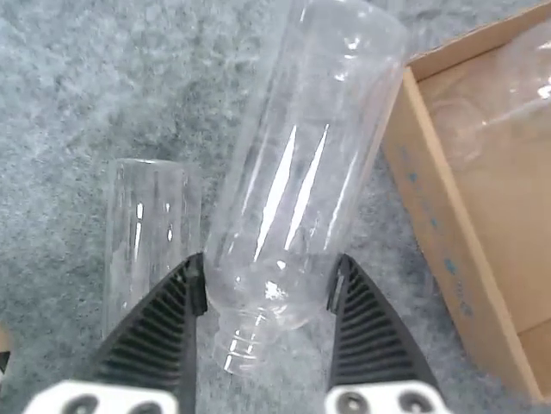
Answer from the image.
Prompt: Out of point column 154, row 42 and point column 114, row 382, which is closer in? Answer in JSON.
Response: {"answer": "point column 114, row 382"}

Prompt: what is distance of point column 437, row 228 to the camera
(in inches) Answer in JSON.
Response: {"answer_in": 7.3}

Prompt: which is deeper the cardboard box @ column 438, row 234 or point column 401, row 260
Answer in JSON.
Response: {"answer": "point column 401, row 260"}

Prompt: Estimate depth: point column 132, row 72. (in inches) Answer in JSON.
Response: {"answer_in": 8.3}

Prompt: What's the distance from my viewpoint to point column 195, row 121 in inches? Answer in JSON.
Response: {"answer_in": 8.3}

Prompt: Say the depth of point column 16, row 364. (in inches) Answer in JSON.
Response: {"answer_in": 7.8}

Prompt: If you measured straight from point column 114, row 382 to the cardboard box @ column 438, row 234 with a ruler, what would you get in inches? Answer in JSON.
Response: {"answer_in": 6.1}

Prompt: Using depth, how far is point column 195, row 121 from point column 437, row 228 in inches? Answer in JSON.
Response: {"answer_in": 5.4}

